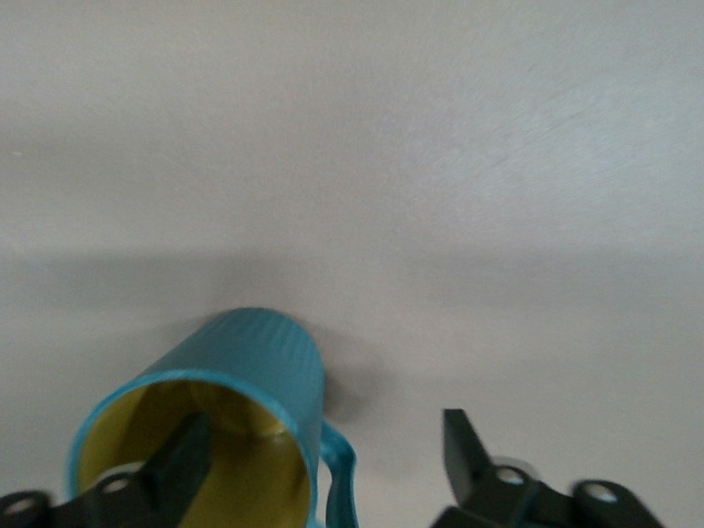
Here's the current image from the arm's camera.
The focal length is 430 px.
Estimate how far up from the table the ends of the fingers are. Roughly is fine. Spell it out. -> seven centimetres
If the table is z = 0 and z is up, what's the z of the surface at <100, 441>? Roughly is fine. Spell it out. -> eight centimetres
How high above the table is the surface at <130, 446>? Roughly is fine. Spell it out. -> six centimetres
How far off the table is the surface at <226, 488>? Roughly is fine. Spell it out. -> five centimetres
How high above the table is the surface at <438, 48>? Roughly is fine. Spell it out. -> zero centimetres
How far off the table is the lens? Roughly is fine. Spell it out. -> twenty-two centimetres
